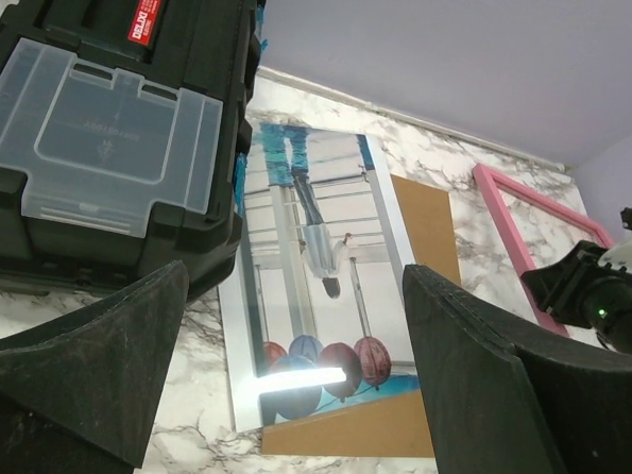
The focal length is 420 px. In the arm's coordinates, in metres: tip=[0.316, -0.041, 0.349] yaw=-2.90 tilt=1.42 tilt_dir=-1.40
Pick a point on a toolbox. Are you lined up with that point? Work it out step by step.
Toolbox: at (113, 90)
Where the gripper would land, going straight down: (165, 395)
Offset right in the picture ≈ -0.094 m
Offset up in the picture ≈ 0.168 m
Picture right, in the arm's axes = (cos(yaw), sin(yaw)) = (cos(-2.90), sin(-2.90)) = (-0.971, -0.239)
Picture up, in the arm's axes = (-sin(yaw), cos(yaw)) = (0.239, -0.971)
Move = offset right × picture right + offset up × picture up = -0.094 × (-0.971, -0.239) + 0.168 × (0.239, -0.971) = (0.131, -0.141) m
Target = tip + move = (0.316, -0.041) + (0.131, -0.141) = (0.447, -0.182) m
Distance to move = √(0.131² + (-0.141)²) = 0.192 m
Lined up (within 0.02 m)? 0.192 ≥ 0.02, so no
